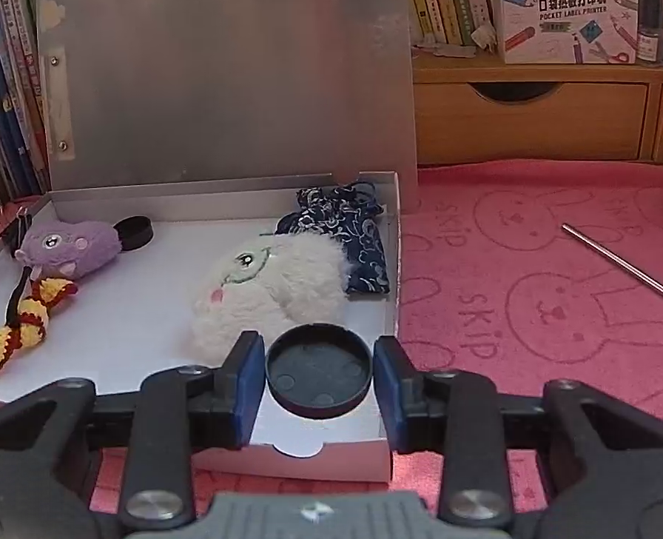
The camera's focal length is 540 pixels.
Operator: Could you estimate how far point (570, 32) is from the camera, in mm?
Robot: 378 millimetres, roughly.
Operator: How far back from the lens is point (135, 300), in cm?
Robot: 35.4 centimetres, roughly.
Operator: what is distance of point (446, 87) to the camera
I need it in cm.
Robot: It's 41.0 centimetres away.
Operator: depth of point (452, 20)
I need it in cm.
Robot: Maybe 44.1 centimetres.
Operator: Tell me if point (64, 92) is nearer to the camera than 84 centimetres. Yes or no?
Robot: Yes
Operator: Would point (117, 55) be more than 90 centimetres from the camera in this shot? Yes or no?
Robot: No
